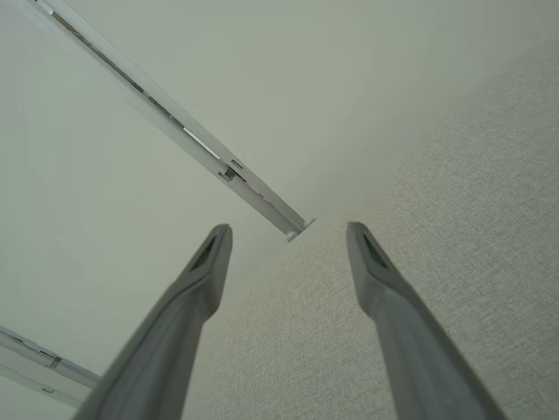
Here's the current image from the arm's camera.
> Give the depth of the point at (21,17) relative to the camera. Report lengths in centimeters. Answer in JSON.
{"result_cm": 59.1}
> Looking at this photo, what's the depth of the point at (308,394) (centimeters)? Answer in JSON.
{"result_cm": 25.5}
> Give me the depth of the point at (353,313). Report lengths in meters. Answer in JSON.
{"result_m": 0.278}
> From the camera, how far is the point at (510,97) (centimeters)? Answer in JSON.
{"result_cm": 33.0}
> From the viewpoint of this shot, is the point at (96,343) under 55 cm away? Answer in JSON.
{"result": false}
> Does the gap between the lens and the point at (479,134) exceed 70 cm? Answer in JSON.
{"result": false}
